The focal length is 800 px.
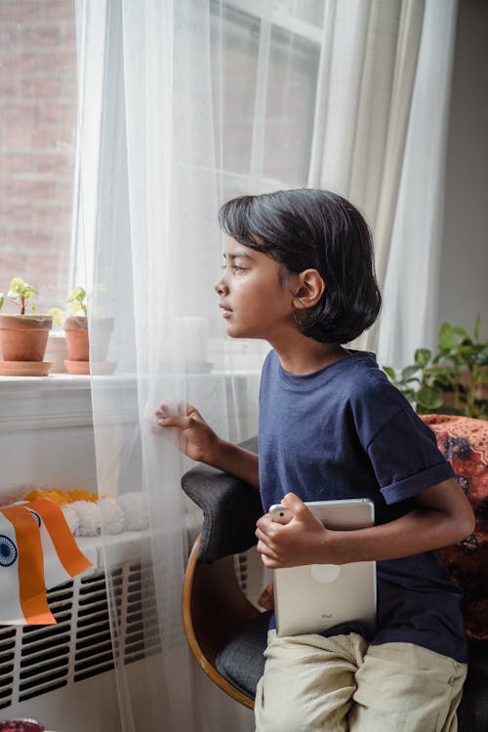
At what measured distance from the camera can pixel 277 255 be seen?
135cm

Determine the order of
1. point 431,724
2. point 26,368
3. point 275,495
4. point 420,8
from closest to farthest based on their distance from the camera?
point 431,724, point 275,495, point 26,368, point 420,8

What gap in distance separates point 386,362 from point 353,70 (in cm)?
88

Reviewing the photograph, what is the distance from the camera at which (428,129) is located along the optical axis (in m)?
2.49

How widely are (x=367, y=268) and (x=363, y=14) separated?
1.04 metres

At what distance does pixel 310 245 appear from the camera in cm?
135

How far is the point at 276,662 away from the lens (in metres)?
1.34

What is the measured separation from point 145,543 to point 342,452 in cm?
54

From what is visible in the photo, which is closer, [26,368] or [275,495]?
[275,495]

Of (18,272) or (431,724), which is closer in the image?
(431,724)

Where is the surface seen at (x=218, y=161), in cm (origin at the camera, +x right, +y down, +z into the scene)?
(-6, -47, 183)

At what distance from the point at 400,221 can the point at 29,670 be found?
1676mm

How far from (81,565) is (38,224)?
2.66 feet

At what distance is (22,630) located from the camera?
61.0 inches

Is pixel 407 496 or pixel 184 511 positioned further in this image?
pixel 184 511

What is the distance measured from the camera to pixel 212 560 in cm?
150

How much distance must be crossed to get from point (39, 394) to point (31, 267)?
0.35 metres

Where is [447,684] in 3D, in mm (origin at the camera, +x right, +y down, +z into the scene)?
(325, 509, 1277)

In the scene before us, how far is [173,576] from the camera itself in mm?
1691

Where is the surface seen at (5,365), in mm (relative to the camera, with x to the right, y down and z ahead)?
(-521, -1, 1746)

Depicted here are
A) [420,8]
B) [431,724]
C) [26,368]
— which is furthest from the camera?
[420,8]

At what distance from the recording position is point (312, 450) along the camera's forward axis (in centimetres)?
138

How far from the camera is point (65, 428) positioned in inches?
70.5
